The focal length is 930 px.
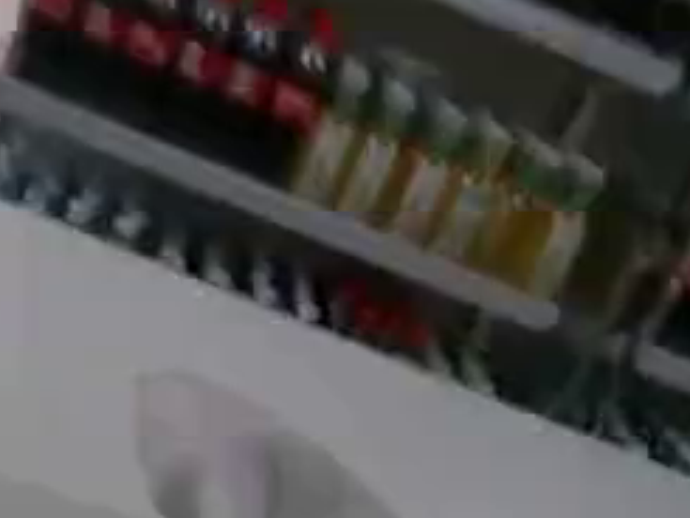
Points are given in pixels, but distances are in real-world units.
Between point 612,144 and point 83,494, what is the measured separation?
1.536 m

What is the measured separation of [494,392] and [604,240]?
26.5 cm

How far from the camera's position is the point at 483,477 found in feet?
1.585

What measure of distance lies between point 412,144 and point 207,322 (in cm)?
88.0

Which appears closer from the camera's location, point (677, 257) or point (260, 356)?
point (260, 356)

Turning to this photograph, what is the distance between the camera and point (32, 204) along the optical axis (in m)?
1.313

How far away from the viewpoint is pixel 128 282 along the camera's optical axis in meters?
0.512

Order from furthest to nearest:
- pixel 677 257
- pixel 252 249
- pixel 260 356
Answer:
pixel 252 249, pixel 677 257, pixel 260 356

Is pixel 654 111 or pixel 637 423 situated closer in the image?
pixel 654 111

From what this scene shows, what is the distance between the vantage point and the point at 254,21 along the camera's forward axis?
1.290m

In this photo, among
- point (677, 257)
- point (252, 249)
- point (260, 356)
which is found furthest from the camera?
point (252, 249)

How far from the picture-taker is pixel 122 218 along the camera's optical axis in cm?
134.1

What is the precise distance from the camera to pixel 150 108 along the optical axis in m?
1.292

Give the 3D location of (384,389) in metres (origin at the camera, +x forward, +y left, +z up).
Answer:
(0.539, -0.021, -0.075)

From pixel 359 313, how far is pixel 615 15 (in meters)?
0.545

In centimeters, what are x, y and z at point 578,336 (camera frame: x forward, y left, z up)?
(135.5, -31.5, -11.0)

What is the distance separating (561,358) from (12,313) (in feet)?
3.542

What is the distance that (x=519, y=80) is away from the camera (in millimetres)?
1669

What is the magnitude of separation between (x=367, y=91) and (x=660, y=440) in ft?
2.355

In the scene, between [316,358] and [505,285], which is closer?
[316,358]

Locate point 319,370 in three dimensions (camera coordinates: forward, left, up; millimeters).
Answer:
(521, 15, -62)

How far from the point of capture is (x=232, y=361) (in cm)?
47.5

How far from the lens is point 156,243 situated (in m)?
1.374
